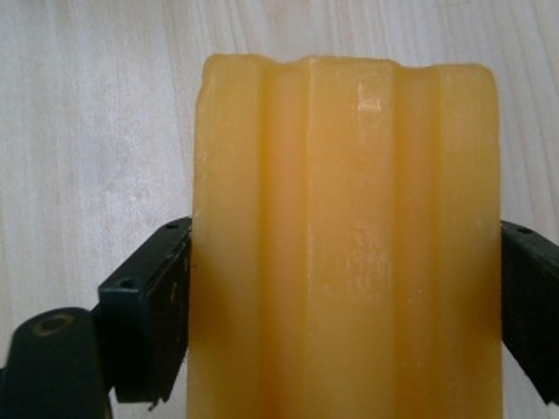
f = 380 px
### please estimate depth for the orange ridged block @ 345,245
7.6 centimeters

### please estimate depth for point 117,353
6.7 centimeters

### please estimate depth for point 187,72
18.1 centimeters

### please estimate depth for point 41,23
18.5 centimeters

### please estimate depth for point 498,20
18.0 centimeters

